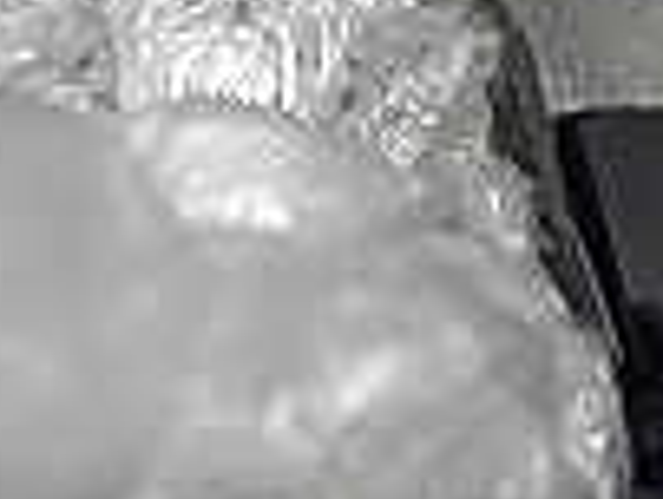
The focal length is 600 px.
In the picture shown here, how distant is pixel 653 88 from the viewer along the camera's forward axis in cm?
89.6

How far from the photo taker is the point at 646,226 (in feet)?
1.630

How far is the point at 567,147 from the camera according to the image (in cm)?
52.5

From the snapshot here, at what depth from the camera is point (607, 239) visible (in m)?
0.491

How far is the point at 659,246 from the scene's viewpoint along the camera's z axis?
49.4 centimetres

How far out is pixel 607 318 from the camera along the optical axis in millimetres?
442

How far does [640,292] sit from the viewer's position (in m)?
0.479
